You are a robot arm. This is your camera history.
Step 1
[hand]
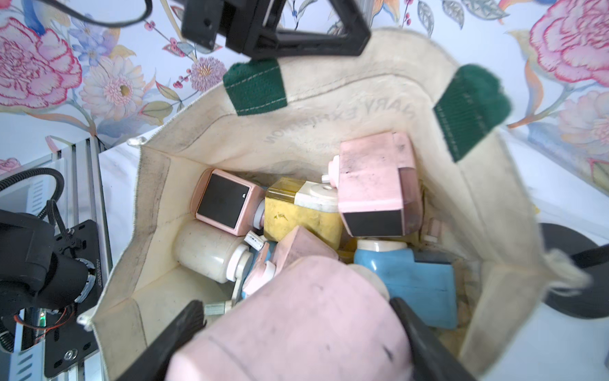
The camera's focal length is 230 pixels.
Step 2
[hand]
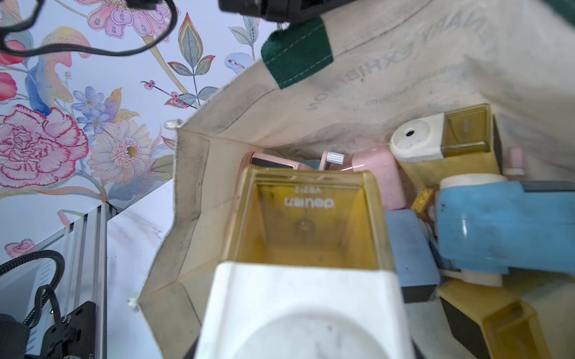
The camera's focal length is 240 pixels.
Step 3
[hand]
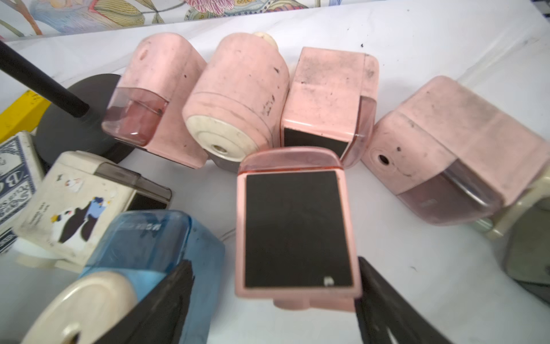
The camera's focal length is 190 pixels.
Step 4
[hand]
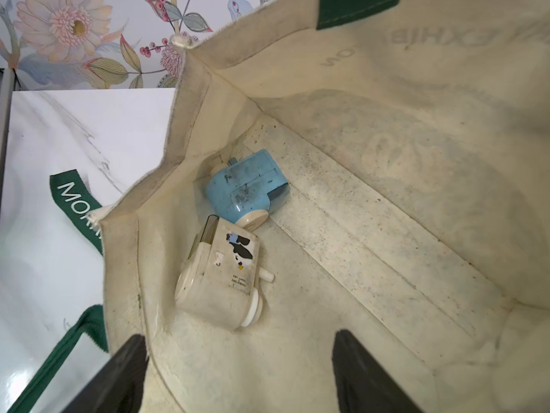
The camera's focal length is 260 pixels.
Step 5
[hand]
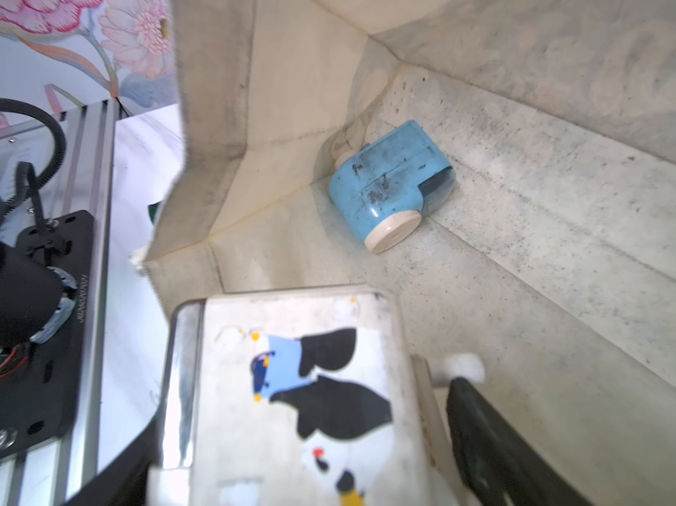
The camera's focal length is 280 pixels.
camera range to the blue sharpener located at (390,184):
0.214 m
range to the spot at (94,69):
0.377 m
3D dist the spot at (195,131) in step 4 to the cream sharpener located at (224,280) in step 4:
0.122 m
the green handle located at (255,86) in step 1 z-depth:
0.155 m
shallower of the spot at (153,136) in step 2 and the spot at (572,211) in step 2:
the spot at (572,211) in step 2
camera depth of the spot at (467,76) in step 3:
0.186 m
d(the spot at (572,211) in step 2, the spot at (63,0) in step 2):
0.610 m
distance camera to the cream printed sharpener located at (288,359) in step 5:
0.069 m
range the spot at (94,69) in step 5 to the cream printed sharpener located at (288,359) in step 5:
0.533 m
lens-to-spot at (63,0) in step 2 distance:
0.354 m
